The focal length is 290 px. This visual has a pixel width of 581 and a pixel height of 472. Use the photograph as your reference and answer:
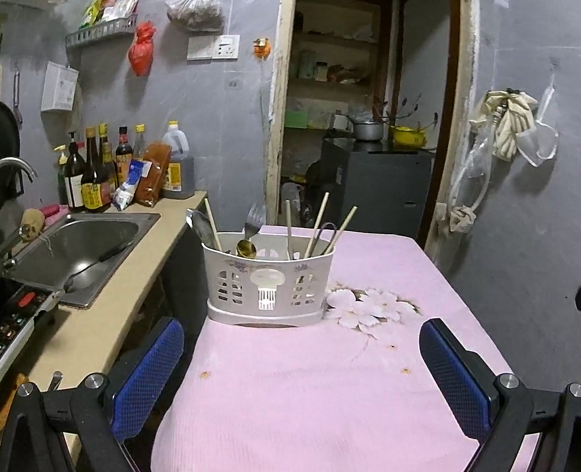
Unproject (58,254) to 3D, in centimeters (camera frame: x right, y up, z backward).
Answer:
(-67.4, -5.2, -62.9)

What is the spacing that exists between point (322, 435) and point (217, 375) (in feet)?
0.500

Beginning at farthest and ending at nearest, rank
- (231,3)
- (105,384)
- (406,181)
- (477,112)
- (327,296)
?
(406,181) → (477,112) → (231,3) → (327,296) → (105,384)

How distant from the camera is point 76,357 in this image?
29.6 cm

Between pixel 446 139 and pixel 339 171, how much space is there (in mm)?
582

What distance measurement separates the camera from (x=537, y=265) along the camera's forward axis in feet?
2.159

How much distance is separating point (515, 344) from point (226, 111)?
1.259m

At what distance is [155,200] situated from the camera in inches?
32.33

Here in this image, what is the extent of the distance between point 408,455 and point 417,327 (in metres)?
0.237

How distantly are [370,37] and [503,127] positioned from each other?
159.0 cm

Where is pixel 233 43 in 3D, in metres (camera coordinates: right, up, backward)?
(-0.187, 0.612, -0.753)

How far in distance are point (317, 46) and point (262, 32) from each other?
1414 mm

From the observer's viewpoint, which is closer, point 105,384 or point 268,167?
point 105,384

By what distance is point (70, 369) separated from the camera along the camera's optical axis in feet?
0.903

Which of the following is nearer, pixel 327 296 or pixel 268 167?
pixel 327 296

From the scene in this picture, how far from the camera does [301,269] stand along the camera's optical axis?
0.382 m

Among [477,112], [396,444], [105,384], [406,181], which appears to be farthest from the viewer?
[406,181]

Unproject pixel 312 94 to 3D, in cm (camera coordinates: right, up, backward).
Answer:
(16.1, 108.5, -200.5)

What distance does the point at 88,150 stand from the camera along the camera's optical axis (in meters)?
0.675

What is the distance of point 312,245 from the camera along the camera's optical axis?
1.404 ft

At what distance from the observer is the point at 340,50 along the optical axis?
1.885m

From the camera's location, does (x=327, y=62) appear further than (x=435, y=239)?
Yes

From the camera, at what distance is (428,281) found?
0.564 m
